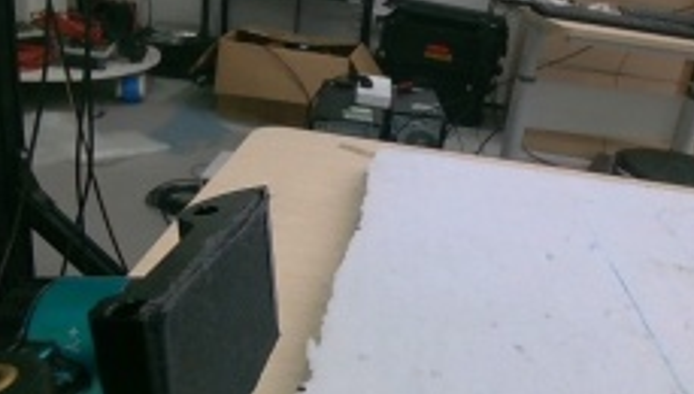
> Which is the closer of the two, the spot at pixel <195, 271> or the spot at pixel <656, 110>? Tell me briefly.
The spot at pixel <195, 271>.
> Give the depth of the spot at pixel <328, 110> relative to the camera. Use m. Tell me briefly.
Estimated at 1.63 metres.
> The spot at pixel <498, 298> closer than the spot at pixel <389, 92>? (yes/no)
yes
> how about the spot at pixel <256, 322>, is it farther than 0.2 metres from the camera
(yes/no)
no
> Would you say the spot at pixel <440, 53> lies more than 1.5 metres from where the camera is? (yes/no)
yes
> how far is it the spot at pixel <656, 110> to the spot at pixel <328, 110>
Use m. Tell me briefly.
Looks like 1.63 metres.
> Checking: how far is the spot at pixel <195, 271> from the spot at pixel <440, 53>? Use m. Tell me briefly.
Best guess: 2.78 metres.
> Work out how far the spot at pixel <389, 92> is from the spot at pixel <498, 298>. Use m. Answer in a sentence.
They're about 1.49 metres apart.
